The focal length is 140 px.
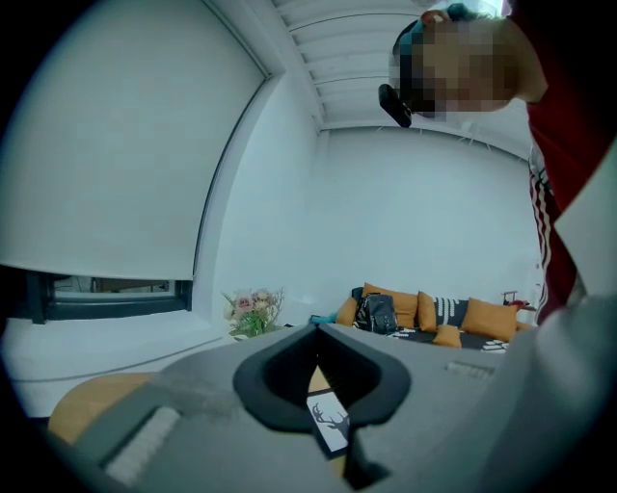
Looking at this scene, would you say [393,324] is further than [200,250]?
Yes

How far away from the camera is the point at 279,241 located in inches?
48.02

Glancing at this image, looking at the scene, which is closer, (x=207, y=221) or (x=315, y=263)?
(x=207, y=221)

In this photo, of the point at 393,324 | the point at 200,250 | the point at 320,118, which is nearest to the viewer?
the point at 200,250

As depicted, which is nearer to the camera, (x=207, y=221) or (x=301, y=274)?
(x=207, y=221)

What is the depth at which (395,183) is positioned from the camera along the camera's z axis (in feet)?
4.55

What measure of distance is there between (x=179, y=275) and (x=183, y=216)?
0.34m

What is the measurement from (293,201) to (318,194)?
43.5cm

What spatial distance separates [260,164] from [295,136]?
25.37 inches

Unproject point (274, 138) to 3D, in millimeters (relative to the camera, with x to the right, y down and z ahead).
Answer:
(-283, -858, 966)

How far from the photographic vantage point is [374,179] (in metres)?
1.47

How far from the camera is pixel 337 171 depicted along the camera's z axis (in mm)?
1618

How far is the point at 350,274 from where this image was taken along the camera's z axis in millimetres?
1431

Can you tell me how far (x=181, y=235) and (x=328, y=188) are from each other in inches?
58.33

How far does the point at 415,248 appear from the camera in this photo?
4.125 ft

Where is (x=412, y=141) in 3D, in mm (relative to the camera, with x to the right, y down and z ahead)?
(1273, -1336, 1359)

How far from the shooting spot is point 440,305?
101.4cm

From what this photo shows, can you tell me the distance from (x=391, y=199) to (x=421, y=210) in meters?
0.34

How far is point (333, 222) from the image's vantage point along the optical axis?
155.7cm

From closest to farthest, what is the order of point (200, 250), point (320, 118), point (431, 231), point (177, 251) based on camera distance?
point (177, 251) → point (200, 250) → point (431, 231) → point (320, 118)

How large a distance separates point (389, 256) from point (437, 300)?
62.6 centimetres

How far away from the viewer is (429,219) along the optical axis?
1.24 metres

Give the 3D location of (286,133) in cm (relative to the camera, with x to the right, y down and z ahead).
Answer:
(-21.0, -101.8, 109.3)
